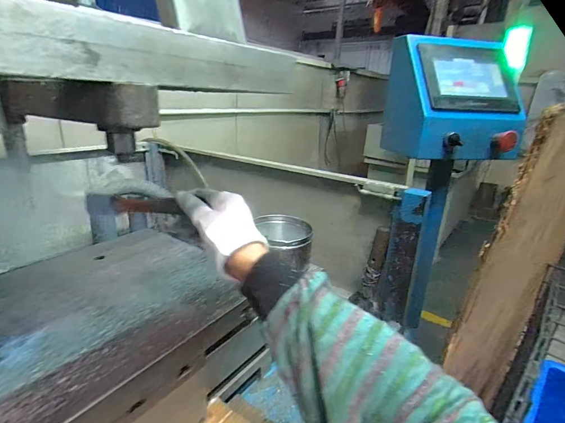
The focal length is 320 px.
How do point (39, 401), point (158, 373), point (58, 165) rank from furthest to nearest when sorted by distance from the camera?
point (58, 165) → point (158, 373) → point (39, 401)

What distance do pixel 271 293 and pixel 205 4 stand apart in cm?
24.6

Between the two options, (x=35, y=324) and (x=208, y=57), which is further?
(x=35, y=324)

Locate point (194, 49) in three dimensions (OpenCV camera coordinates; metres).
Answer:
(-0.063, -0.115, 0.231)

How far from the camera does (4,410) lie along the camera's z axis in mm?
281

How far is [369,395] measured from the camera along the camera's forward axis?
0.832ft

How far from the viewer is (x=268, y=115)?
2099 mm

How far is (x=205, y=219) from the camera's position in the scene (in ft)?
1.060

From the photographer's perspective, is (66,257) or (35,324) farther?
(66,257)

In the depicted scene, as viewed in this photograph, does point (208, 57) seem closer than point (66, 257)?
Yes

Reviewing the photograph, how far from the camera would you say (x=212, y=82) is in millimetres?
253

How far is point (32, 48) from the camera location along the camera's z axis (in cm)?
15.9

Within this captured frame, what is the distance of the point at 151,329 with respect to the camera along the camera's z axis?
38.1cm

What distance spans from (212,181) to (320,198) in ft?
1.150

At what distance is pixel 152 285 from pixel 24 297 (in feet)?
0.520

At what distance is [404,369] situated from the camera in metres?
0.252

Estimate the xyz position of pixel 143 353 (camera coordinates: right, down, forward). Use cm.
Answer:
(-14.9, 15.2, 34.8)

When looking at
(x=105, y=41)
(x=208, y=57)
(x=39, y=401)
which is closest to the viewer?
(x=105, y=41)

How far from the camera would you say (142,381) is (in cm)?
33.1

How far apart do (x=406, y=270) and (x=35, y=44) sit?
61.8cm

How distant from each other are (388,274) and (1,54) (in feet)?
2.092

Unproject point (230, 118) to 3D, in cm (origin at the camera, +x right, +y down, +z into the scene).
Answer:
(-32.4, -58.1, 203.8)

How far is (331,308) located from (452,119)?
19.75 inches
